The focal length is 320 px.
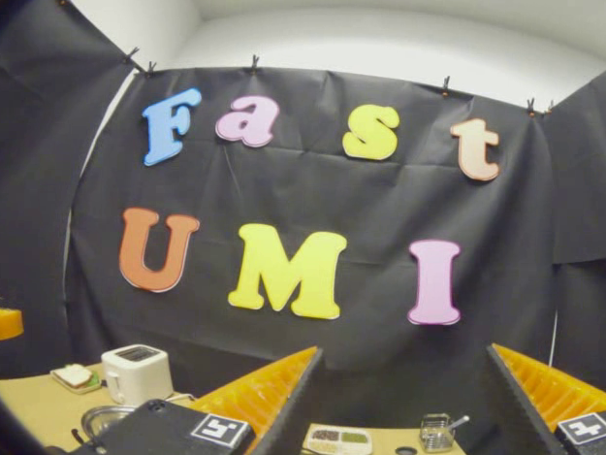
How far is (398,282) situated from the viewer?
926mm

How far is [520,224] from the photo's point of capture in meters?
0.878

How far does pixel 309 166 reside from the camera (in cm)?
112.6

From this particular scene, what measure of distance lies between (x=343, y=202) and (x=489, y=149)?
0.609 meters

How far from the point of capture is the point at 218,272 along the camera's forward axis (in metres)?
1.032

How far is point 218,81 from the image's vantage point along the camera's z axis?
4.324 ft

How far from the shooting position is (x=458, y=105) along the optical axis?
1120 millimetres

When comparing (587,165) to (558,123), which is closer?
(587,165)

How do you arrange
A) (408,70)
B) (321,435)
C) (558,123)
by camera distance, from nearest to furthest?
(321,435) < (558,123) < (408,70)

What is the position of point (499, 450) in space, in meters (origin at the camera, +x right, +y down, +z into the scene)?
(0.597, 0.920, 0.663)

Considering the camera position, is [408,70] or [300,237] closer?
[300,237]

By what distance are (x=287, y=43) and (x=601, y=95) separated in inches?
83.16

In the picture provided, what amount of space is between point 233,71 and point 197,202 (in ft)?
2.545

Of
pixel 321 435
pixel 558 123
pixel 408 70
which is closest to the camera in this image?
pixel 321 435

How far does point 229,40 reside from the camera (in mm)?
2221

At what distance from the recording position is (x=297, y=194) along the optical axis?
1097 mm

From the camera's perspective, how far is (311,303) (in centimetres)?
97.1

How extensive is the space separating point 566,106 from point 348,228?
1022mm

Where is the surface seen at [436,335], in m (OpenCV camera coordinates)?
(0.394, 0.384, 0.850)

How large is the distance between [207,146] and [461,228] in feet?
3.328

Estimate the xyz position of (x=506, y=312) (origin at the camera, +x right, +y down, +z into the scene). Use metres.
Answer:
(0.628, 0.318, 0.805)

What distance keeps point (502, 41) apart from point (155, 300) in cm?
288.5
